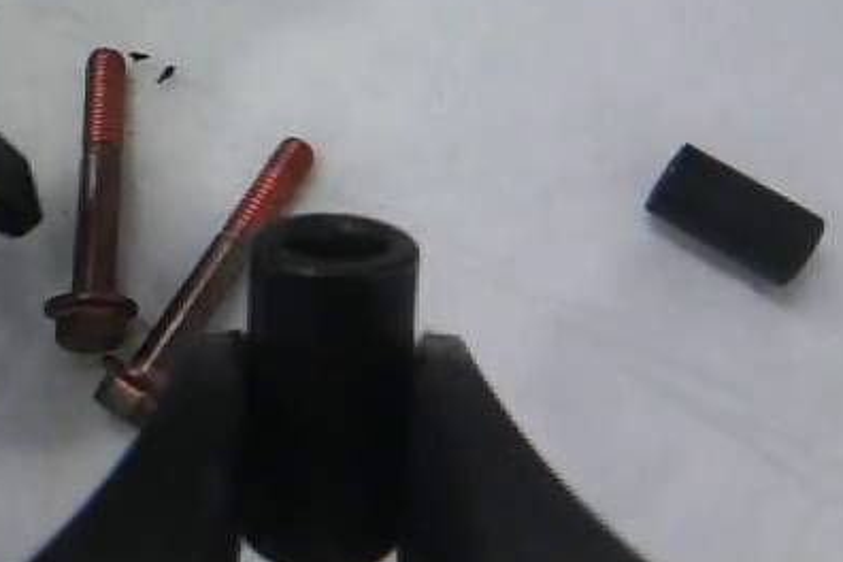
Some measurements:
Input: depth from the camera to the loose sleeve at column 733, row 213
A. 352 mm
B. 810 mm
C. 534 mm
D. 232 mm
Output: D
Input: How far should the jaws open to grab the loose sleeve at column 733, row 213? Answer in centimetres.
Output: 1.8 cm
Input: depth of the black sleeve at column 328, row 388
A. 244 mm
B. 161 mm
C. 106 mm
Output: C
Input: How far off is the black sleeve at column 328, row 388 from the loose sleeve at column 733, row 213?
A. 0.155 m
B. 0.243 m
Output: A
